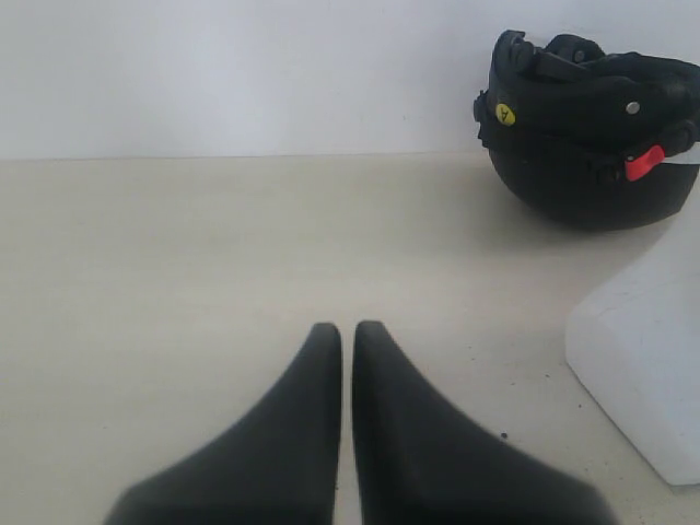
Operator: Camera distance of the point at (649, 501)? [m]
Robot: 0.258
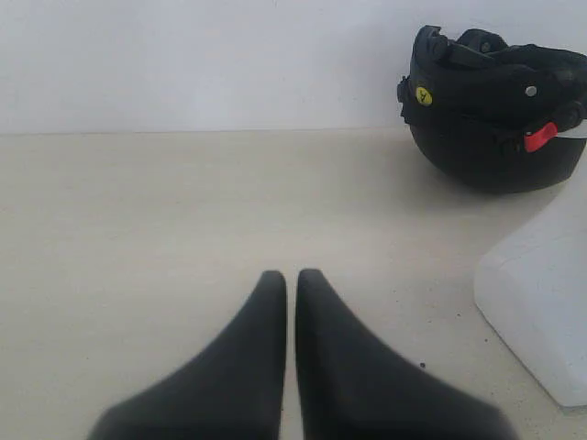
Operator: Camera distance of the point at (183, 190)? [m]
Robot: 0.509
